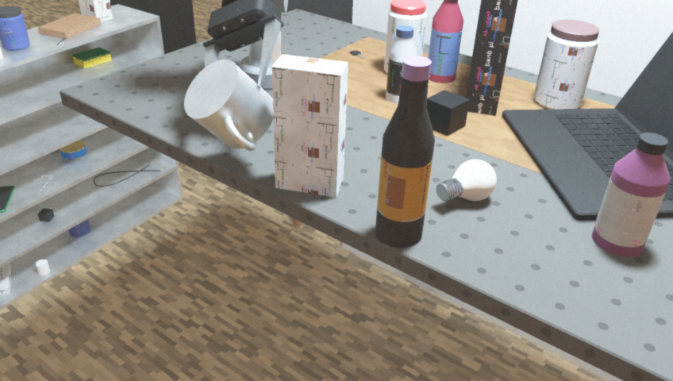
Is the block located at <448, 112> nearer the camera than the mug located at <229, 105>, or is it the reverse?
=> mug
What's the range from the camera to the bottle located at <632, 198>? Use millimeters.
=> 713
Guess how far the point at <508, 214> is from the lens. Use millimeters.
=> 823
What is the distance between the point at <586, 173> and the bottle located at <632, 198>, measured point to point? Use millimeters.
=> 186
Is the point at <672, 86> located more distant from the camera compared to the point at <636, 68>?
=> no
